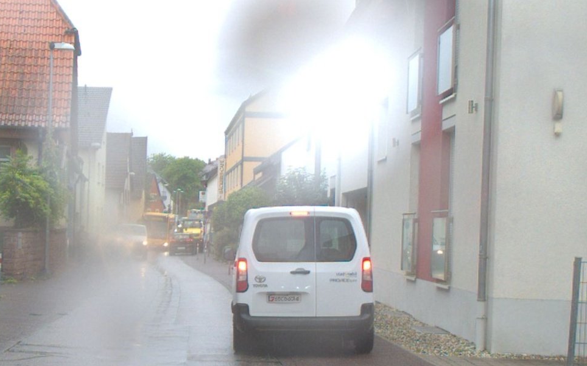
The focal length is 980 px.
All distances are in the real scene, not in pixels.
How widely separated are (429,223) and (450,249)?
217cm

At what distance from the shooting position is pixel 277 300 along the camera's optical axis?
12.0m

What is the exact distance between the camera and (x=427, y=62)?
18284 mm

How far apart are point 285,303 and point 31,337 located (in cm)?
366

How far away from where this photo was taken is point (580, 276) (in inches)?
524

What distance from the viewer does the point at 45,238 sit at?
2740cm

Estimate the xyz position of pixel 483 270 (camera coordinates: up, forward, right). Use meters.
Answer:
(-1.16, 13.92, 2.61)

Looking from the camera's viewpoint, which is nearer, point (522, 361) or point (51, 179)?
point (522, 361)

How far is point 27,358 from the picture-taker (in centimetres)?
1090

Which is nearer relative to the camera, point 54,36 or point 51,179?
point 51,179

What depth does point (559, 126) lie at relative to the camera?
43.8ft

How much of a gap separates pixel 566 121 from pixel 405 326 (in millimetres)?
4727

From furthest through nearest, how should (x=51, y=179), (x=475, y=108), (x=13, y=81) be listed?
(x=13, y=81), (x=51, y=179), (x=475, y=108)

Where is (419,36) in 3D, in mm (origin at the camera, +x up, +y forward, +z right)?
(2638, 19184, 2366)

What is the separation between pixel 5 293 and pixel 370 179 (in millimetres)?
8822

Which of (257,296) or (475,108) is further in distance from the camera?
(475,108)

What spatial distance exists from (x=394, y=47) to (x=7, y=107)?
12.9 m

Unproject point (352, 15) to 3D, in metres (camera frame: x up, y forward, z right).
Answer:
(3.65, 22.98, 1.33)

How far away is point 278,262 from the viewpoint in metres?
11.9

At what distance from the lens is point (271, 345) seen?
11.9 m

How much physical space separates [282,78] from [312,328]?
174 feet

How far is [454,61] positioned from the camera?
1556cm

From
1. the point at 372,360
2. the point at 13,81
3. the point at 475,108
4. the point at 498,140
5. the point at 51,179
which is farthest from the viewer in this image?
the point at 13,81
